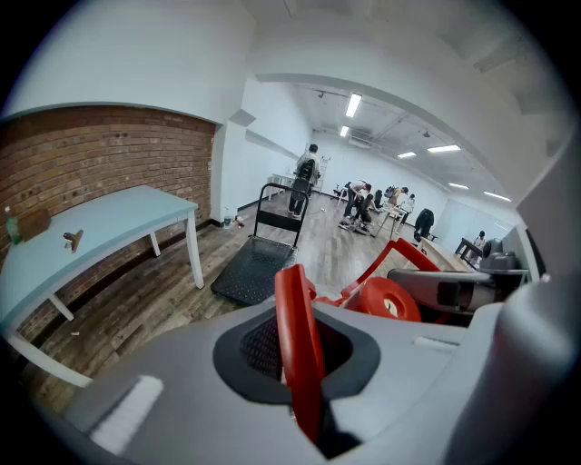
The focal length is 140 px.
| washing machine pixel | Not in view |
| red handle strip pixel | (295, 336) |
